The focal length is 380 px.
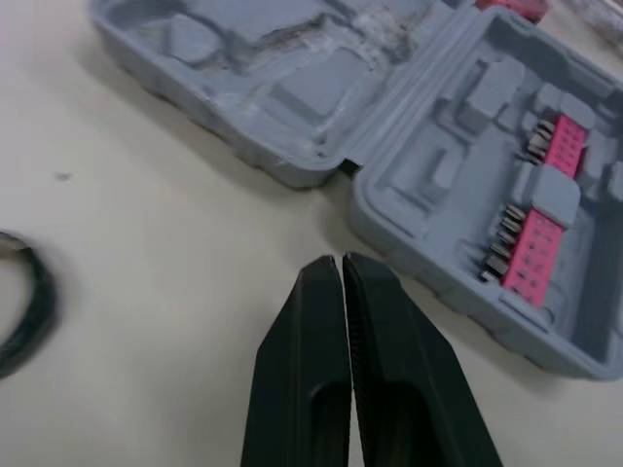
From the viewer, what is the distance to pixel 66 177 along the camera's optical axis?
0.477ft

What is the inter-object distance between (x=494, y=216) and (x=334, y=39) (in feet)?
0.44

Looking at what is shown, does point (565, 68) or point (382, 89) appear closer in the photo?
point (382, 89)

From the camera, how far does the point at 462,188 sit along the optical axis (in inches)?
7.15

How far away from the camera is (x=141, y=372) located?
119mm

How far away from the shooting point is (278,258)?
0.484ft

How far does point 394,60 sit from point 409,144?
0.07m

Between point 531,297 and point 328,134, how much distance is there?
0.11 metres

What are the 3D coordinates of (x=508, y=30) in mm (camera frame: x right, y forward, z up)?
(125, 235, 132)

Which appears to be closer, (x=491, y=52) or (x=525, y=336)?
(x=525, y=336)

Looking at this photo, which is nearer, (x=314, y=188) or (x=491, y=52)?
(x=314, y=188)

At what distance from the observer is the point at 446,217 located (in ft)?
0.55

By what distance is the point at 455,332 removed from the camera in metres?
0.15

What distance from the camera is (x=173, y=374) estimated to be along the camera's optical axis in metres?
0.12

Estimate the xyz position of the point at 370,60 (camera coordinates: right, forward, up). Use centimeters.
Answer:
(3.4, 21.6, 10.2)

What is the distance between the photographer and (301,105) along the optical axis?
0.19 m

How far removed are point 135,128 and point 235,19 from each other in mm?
83

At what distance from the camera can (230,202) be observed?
155 millimetres

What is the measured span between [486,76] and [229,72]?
14.8 cm

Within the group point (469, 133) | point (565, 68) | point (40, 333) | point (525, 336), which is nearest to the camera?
point (40, 333)

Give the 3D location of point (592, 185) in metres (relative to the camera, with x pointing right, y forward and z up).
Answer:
(0.148, 0.196, 0.028)

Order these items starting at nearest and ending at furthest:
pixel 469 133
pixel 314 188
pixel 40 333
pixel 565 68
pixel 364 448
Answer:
1. pixel 364 448
2. pixel 40 333
3. pixel 314 188
4. pixel 469 133
5. pixel 565 68

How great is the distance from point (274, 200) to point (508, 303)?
0.327 feet
